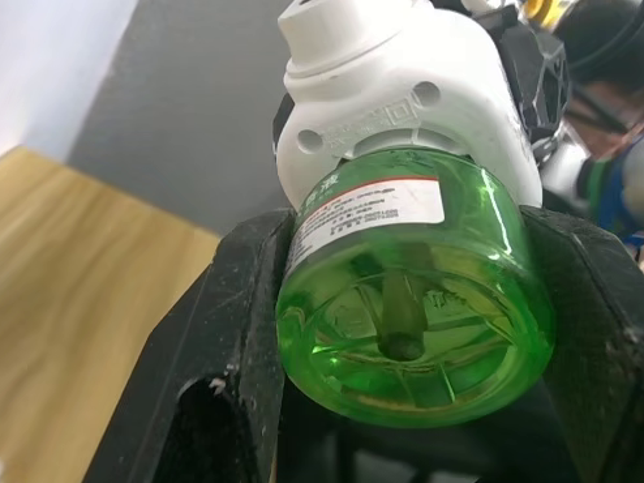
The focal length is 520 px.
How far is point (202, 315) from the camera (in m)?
0.065
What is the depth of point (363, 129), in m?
0.105
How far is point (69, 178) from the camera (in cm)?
50.8
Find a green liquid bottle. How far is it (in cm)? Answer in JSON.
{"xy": [415, 312], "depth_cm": 7.7}
